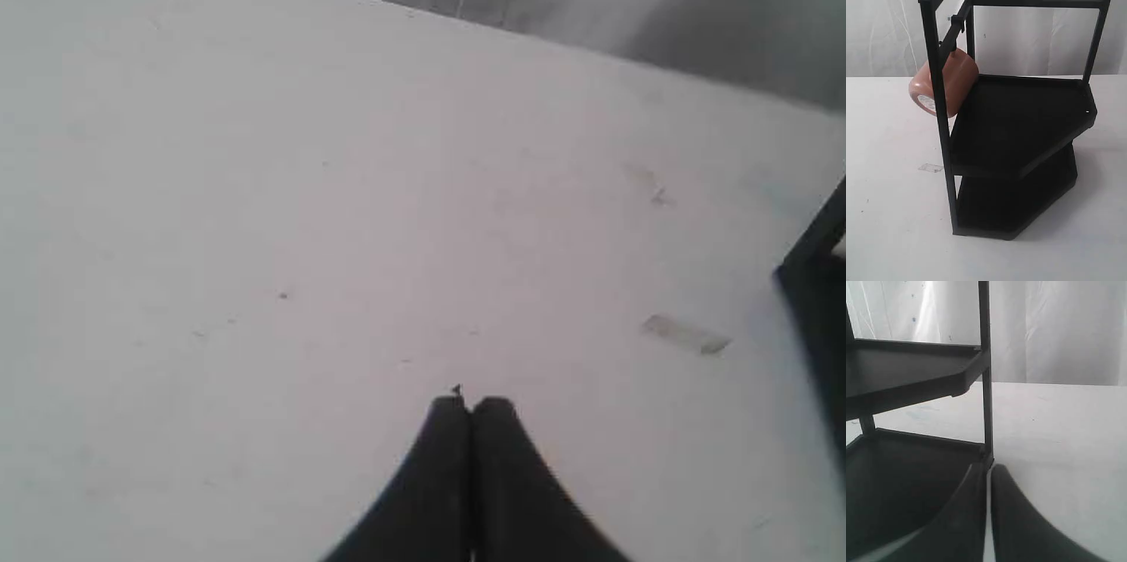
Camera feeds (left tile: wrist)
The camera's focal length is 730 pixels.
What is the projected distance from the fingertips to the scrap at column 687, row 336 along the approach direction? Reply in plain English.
27.5 centimeters in the pointing direction.
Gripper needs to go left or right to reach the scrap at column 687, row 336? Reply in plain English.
The answer is right.
